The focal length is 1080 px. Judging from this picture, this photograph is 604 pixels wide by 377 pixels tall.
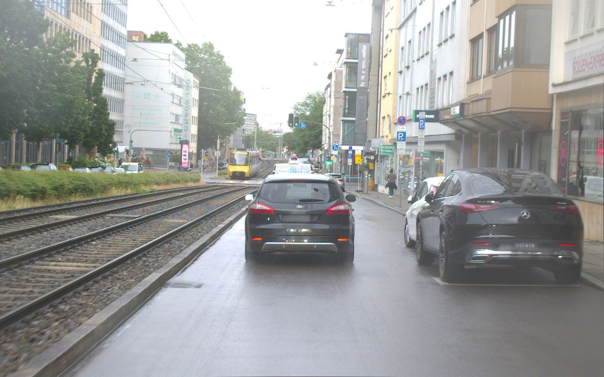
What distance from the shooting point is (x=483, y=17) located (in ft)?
129

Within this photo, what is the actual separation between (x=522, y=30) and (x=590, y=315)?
1698 centimetres

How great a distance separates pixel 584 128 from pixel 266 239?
36.5 ft

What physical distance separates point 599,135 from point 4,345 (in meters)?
18.3

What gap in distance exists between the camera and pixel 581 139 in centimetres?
2471

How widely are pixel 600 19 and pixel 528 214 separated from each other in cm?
1150

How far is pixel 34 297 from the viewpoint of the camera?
42.5 feet

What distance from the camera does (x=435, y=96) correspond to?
51129 millimetres

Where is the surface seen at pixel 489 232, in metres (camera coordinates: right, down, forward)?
(2.49, 0.62, 14.17)

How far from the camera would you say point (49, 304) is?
1155cm

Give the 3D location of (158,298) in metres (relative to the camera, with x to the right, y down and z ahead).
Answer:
(-1.65, 1.31, 12.51)

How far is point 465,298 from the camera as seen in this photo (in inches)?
541

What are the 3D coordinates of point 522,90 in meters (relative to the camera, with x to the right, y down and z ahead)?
(5.51, -2.33, 26.72)

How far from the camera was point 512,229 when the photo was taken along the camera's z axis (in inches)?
558

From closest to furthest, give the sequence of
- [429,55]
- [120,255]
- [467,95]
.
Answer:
[120,255] → [467,95] → [429,55]

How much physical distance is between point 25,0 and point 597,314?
51651mm

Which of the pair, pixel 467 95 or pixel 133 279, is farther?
pixel 467 95

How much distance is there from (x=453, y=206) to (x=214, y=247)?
7.43m

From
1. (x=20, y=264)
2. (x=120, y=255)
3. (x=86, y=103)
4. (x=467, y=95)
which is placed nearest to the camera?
(x=20, y=264)

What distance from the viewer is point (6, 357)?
8443 mm

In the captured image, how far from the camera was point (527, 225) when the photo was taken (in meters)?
14.2

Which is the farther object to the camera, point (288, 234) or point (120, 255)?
point (120, 255)

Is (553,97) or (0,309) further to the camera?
(553,97)
